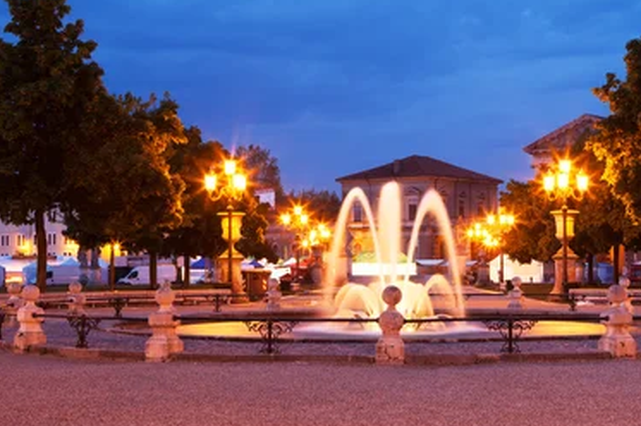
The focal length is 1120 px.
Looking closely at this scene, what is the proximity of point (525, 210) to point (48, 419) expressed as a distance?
59.7 meters

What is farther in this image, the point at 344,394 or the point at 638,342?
the point at 638,342

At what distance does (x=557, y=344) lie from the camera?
2219cm

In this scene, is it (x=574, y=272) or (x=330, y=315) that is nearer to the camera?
(x=330, y=315)

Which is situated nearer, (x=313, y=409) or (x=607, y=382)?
(x=313, y=409)

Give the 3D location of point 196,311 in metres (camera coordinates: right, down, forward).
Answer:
(-3.93, 3.15, 36.04)

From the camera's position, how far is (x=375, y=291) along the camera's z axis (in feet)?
105

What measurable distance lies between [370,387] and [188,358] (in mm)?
5389

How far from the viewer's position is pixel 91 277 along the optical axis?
7751cm

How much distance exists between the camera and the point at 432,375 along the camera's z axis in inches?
659

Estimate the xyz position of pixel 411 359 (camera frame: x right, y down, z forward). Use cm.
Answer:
(152, 245, 1862)

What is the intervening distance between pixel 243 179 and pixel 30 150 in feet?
33.3

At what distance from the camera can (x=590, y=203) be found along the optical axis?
5808 cm

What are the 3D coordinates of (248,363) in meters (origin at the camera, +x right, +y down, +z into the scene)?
(-1.20, 2.51, 18.81)

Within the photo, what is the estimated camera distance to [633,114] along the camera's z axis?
43.9 meters

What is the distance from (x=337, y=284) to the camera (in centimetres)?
5625

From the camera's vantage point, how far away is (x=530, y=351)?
2031 centimetres

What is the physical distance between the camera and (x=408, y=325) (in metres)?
26.8

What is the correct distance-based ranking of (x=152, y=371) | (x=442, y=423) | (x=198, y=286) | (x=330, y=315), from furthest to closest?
1. (x=198, y=286)
2. (x=330, y=315)
3. (x=152, y=371)
4. (x=442, y=423)

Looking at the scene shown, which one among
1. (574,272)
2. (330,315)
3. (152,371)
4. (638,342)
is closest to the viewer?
(152,371)

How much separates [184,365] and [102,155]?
25291 mm

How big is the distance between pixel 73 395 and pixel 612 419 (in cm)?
679

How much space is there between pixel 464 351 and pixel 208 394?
7598 millimetres
